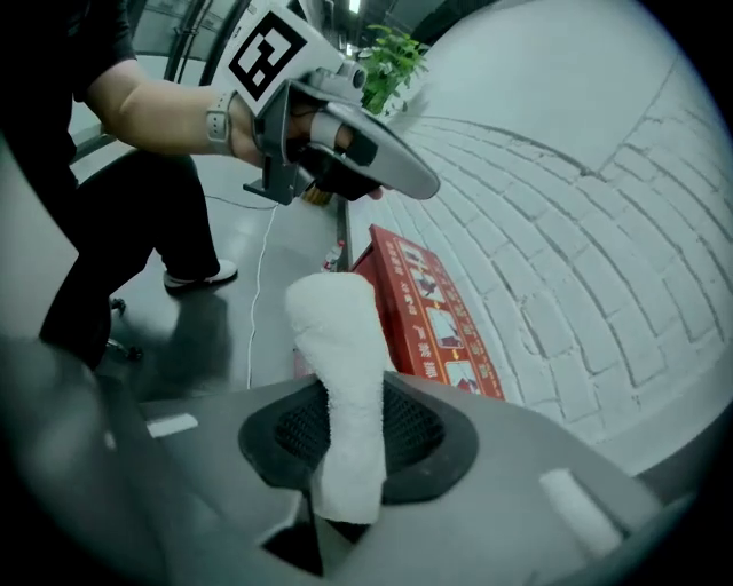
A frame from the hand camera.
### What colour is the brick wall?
White

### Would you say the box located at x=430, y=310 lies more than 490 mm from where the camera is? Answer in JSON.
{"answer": false}

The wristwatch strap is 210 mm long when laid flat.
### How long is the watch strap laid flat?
210 mm

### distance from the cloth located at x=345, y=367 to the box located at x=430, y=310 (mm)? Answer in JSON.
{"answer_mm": 179}

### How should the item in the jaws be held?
Gently but firmly; it's soft

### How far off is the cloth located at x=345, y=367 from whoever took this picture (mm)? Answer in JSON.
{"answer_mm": 88}

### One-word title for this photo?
Gripper

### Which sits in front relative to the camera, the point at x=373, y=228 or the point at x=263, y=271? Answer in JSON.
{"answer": "point at x=373, y=228"}

